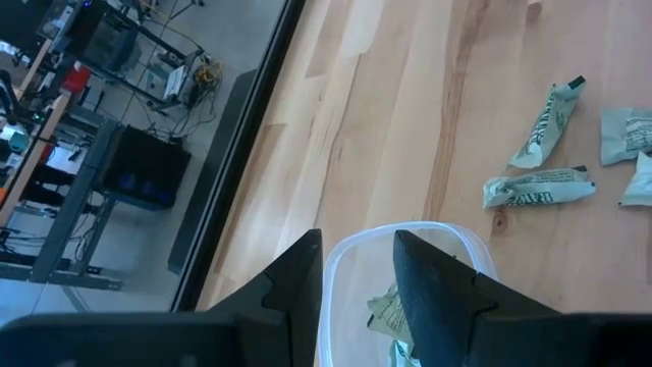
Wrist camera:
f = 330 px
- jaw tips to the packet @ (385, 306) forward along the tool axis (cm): 3.8
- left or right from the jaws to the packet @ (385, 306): right
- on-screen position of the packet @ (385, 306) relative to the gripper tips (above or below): below
